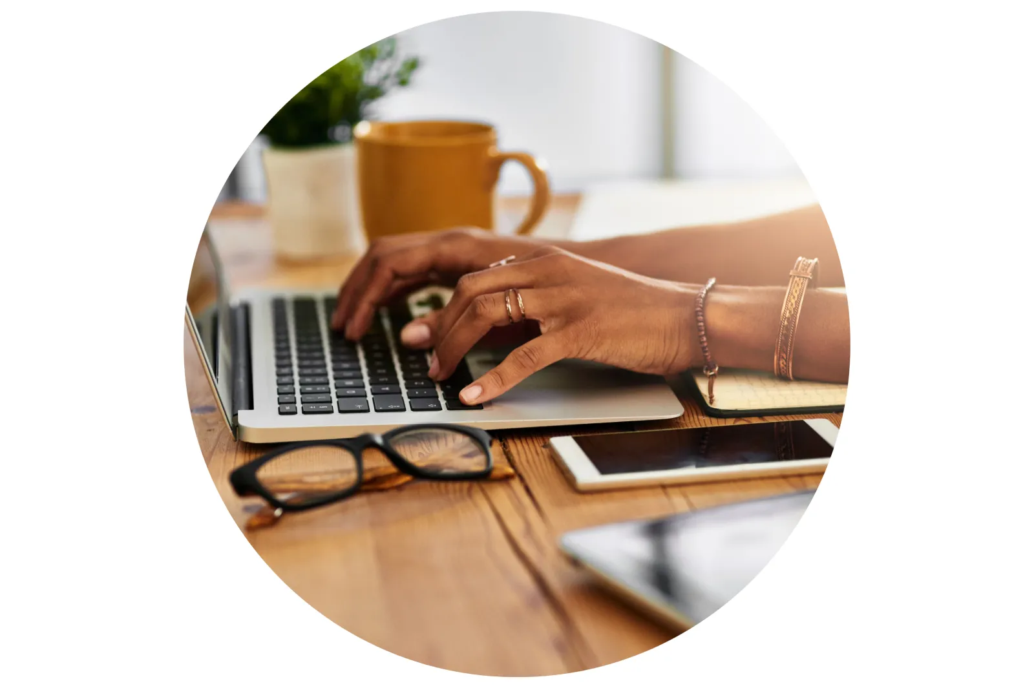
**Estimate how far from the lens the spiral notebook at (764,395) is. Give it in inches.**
roughly 28 inches

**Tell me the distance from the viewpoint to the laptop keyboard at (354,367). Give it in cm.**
roughly 76 centimetres

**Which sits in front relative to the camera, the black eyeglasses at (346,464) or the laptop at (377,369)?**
the black eyeglasses

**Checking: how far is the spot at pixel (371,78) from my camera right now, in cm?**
roughly 101 centimetres

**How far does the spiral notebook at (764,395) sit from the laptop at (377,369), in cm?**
roughly 21 centimetres

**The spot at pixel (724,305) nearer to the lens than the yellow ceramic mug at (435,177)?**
yes

